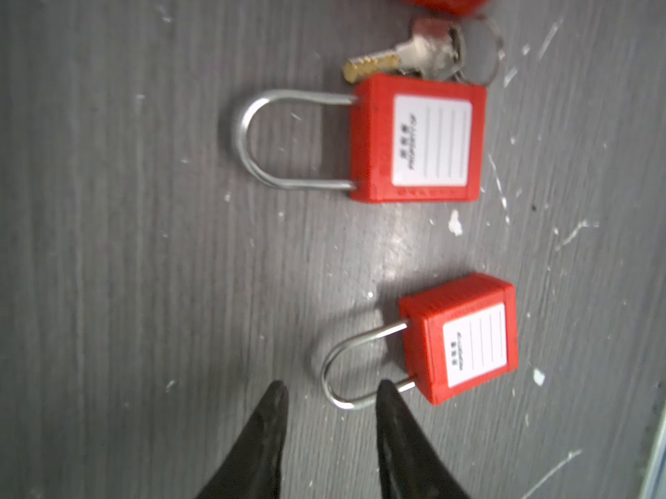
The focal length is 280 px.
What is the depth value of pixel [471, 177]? 0.103 m.
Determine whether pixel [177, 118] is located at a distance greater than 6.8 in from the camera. No.
